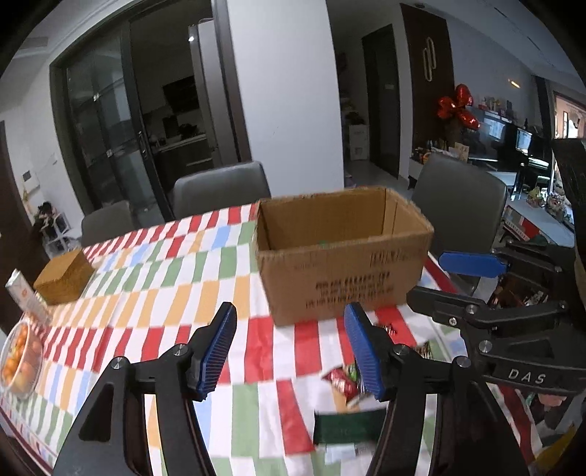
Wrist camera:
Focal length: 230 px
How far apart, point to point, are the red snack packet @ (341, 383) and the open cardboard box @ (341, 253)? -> I get 164 mm.
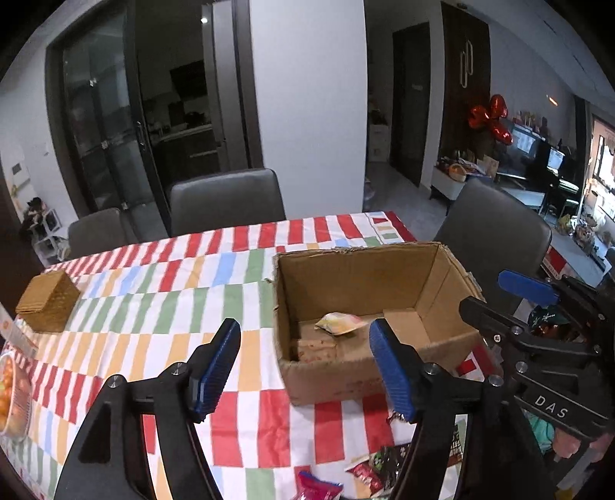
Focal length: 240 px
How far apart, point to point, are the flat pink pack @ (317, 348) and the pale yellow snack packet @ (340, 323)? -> I get 51 mm.
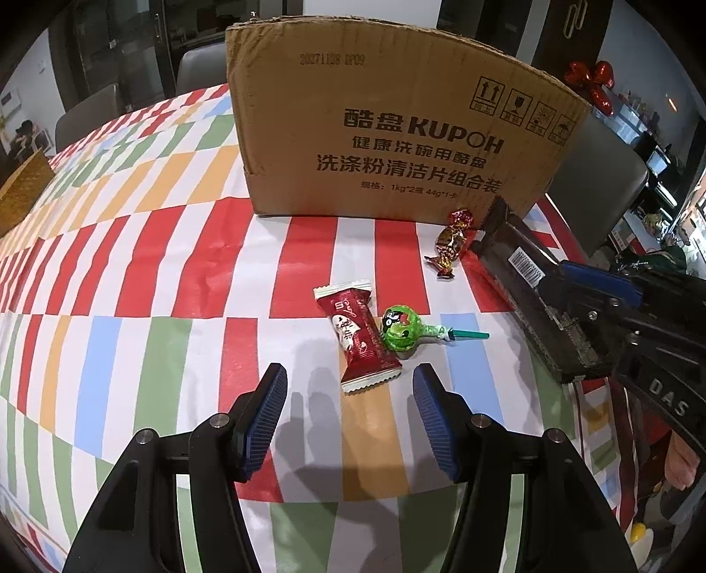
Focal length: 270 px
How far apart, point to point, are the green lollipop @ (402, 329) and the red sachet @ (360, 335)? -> I get 23 mm.
